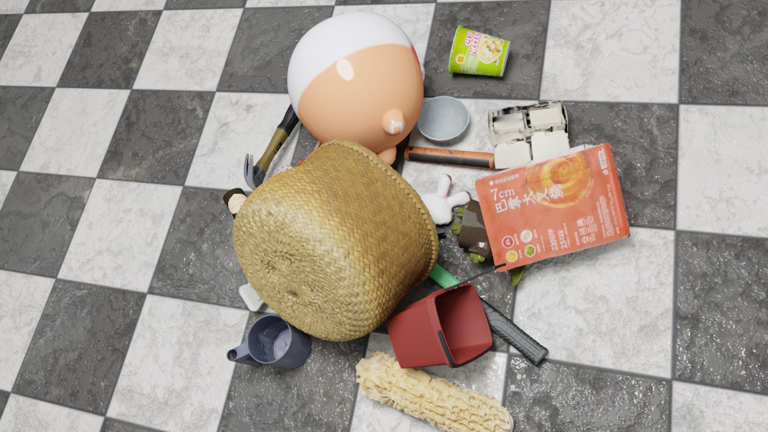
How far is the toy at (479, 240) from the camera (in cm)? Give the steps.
Opposite edges: (458, 207), (515, 286)
True size: about 17.3 cm
Apparent size = sqrt((515 - 458)^2 + (286 - 207)^2) = 97 px
Focal length: about 550 px
Distance from the camera = focal length * true size / apparent size = 550 * 17.3 / 97 = 98.1 cm
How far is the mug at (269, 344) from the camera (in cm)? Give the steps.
Opposite edges: (229, 350), (309, 356)
True size: about 14.3 cm
Apparent size = sqrt((309 - 229)^2 + (356 - 350)^2) = 80 px
Distance from the camera = focal length * true size / apparent size = 550 * 14.3 / 80 = 98.3 cm
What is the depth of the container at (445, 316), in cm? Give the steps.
Opposite edges: (401, 367), (504, 264)
True size: about 23.1 cm
Apparent size = sqrt((504 - 401)^2 + (367 - 264)^2) = 146 px
Distance from the camera = focal length * true size / apparent size = 550 * 23.1 / 146 = 87.0 cm
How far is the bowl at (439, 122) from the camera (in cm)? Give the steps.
Opposite edges: (417, 121), (469, 120)
True size: about 10.6 cm
Apparent size = sqrt((469 - 417)^2 + (121 - 120)^2) = 52 px
Distance from the camera = focal length * true size / apparent size = 550 * 10.6 / 52 = 112.1 cm
